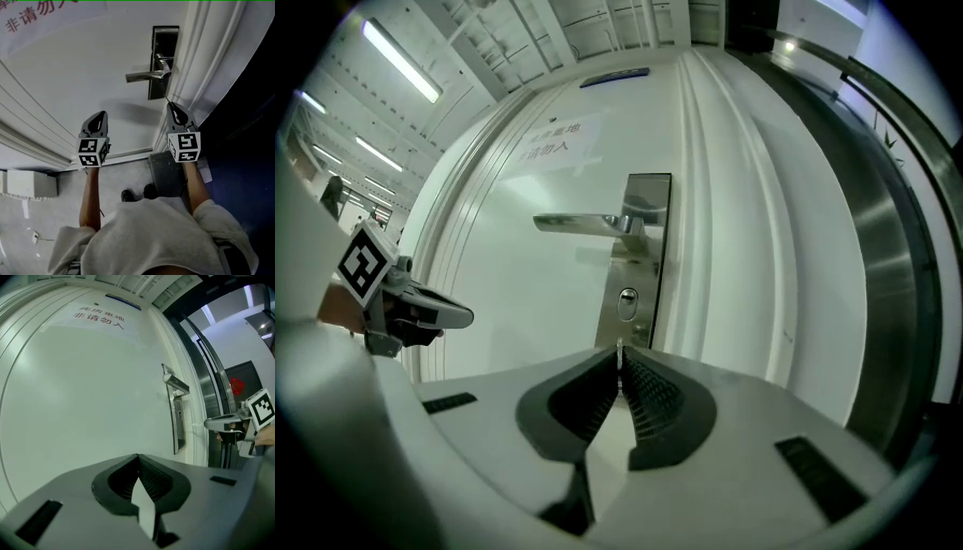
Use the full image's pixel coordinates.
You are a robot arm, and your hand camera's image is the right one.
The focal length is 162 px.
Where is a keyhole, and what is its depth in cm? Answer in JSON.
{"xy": [626, 304], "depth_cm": 19.5}
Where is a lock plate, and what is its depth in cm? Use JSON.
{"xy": [638, 248], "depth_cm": 19.7}
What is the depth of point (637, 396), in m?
0.086
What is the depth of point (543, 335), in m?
0.220
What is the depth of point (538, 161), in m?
0.336
